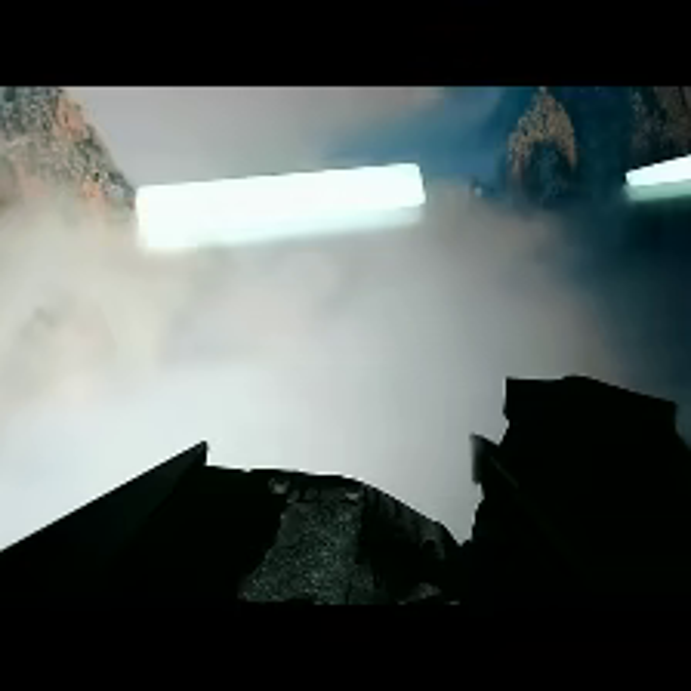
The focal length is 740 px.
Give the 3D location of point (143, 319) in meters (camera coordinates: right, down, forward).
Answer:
(-0.134, -0.029, 0.555)

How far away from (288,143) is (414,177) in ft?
0.372

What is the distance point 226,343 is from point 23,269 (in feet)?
0.512

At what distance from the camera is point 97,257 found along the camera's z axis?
55.1 cm

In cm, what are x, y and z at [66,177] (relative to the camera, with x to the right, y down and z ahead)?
(-19.0, -13.4, 55.0)

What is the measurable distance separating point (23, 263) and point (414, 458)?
1.087ft

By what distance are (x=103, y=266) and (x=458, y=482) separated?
1.066ft

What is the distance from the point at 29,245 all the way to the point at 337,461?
0.918 ft

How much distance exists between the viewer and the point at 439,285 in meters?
0.628

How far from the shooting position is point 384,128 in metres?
0.630

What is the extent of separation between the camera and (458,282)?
2.079 ft

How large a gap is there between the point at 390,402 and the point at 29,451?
10.76 inches

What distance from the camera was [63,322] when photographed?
0.536m

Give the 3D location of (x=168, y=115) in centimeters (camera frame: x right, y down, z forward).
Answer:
(-12.1, -18.9, 58.0)

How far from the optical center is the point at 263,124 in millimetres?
602

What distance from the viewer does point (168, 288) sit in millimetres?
563

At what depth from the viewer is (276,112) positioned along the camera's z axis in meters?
0.606

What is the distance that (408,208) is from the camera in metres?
0.631
